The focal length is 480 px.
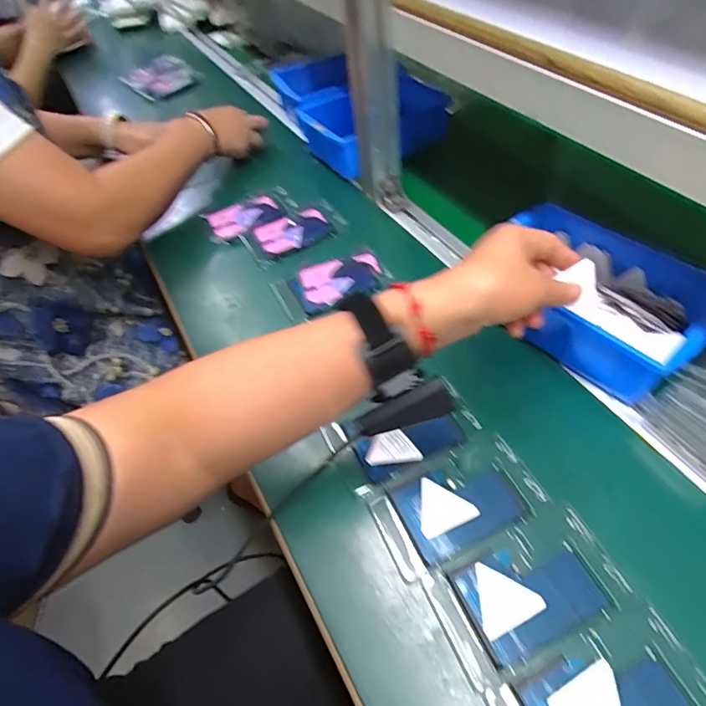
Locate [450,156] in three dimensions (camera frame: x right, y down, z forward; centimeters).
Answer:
(14.9, -30.0, 72.8)

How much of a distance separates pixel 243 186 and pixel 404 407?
0.542 meters

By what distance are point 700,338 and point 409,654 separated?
323mm

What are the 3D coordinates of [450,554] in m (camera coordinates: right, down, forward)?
(0.072, 0.149, 0.352)

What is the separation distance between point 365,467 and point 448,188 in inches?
20.67

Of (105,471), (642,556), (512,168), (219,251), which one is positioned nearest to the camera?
(105,471)

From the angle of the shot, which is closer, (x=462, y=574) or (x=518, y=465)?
(x=462, y=574)

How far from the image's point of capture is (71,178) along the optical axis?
0.509m

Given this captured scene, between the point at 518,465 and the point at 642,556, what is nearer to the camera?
the point at 518,465

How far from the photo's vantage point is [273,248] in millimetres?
596

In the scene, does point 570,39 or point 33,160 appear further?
point 570,39

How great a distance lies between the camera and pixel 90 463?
0.251 meters

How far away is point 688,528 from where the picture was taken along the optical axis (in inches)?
16.33

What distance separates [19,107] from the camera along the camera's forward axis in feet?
1.922

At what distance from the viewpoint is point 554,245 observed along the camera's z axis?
358 mm

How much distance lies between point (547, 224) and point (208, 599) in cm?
54.6

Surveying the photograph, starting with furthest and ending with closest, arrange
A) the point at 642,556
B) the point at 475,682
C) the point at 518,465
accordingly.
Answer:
the point at 642,556 > the point at 518,465 > the point at 475,682

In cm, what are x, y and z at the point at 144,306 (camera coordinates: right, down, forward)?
(-33.8, -7.5, 77.3)

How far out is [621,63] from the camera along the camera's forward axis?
26.69 inches

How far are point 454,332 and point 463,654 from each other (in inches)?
8.32

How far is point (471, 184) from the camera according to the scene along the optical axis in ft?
2.517

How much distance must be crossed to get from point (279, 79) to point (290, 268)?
0.370 meters

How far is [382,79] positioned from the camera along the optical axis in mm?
517
